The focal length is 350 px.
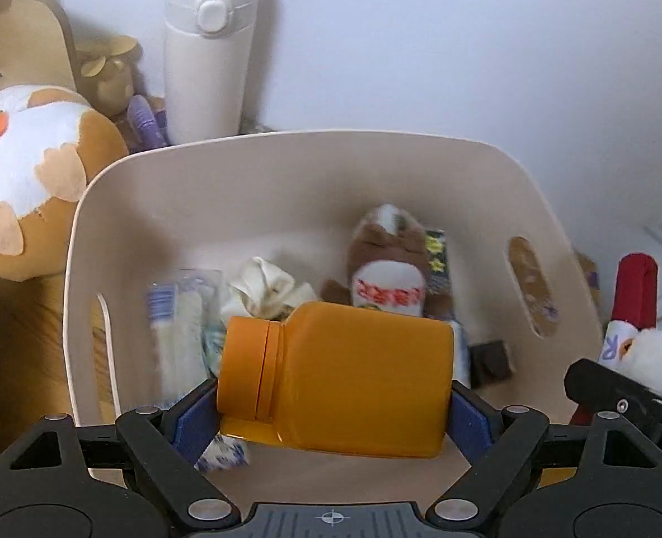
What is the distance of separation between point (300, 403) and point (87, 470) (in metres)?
0.072

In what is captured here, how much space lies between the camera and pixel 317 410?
10.9cm

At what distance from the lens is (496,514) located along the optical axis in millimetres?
50

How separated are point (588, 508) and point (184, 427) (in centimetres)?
10.8

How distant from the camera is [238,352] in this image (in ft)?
0.384

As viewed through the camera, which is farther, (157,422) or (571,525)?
(157,422)

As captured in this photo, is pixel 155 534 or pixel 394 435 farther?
pixel 394 435

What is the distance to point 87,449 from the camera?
0.224 feet

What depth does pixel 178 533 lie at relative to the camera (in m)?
0.047

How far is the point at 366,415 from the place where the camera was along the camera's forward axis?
109 millimetres

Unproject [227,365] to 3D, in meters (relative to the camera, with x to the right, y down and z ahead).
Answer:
(-0.037, 0.034, 0.115)

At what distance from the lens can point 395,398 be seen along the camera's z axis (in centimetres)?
11.2

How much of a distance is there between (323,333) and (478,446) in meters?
0.065

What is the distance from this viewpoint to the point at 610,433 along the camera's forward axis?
0.065 metres

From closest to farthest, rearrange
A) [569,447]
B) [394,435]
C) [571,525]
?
[571,525] < [569,447] < [394,435]

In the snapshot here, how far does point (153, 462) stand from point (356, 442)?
69 mm

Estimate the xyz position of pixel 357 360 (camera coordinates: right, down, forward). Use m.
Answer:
(0.009, 0.031, 0.115)

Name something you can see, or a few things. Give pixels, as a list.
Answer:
- white plush toy (654, 359)
